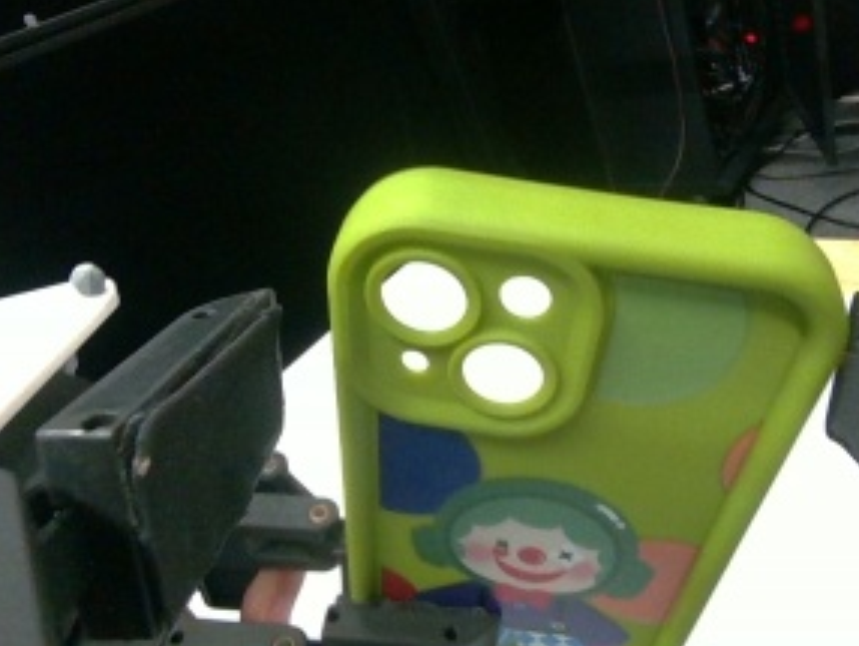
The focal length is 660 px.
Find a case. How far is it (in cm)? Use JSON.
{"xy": [575, 425], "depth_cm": 10.8}
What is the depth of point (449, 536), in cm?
13.0
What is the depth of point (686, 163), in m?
1.677
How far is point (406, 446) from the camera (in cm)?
11.6
